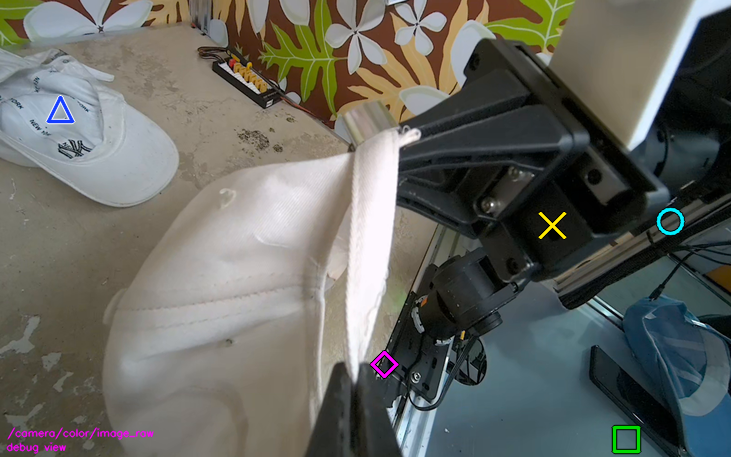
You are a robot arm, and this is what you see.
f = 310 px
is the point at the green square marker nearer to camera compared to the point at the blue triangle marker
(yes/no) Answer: No
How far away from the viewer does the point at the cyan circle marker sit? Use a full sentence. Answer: The point at the cyan circle marker lies at roughly 20.3 in from the camera.
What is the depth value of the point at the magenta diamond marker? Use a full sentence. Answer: Relative to the camera, the point at the magenta diamond marker sits at a depth of 16.6 in.
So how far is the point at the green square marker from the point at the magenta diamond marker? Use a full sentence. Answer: The point at the magenta diamond marker lies at a distance from the point at the green square marker of about 17.0 in.
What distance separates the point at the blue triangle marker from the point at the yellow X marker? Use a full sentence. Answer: The straight-line distance between the point at the blue triangle marker and the point at the yellow X marker is 23.3 in.
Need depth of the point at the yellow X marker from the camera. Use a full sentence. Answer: The depth of the point at the yellow X marker is 5.4 in.
